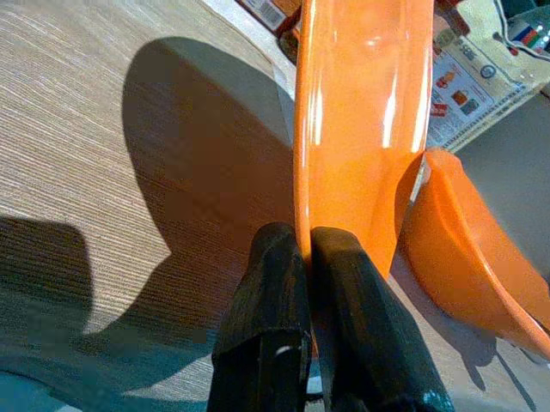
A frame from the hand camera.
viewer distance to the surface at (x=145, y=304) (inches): 4.2
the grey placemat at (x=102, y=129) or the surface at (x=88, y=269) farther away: grey placemat at (x=102, y=129)
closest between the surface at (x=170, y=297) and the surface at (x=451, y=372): surface at (x=170, y=297)
